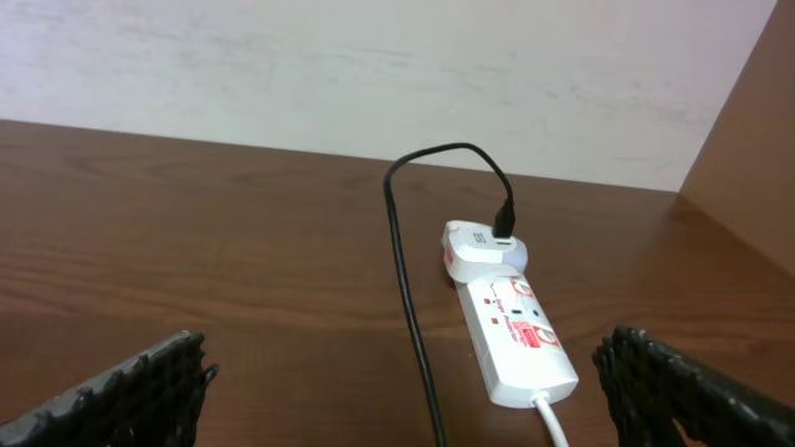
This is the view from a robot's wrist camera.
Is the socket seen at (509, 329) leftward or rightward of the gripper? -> Right.
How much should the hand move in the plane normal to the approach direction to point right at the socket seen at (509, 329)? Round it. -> Right: 9 cm, down: 13 cm.
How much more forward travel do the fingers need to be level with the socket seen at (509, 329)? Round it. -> About 17 cm.
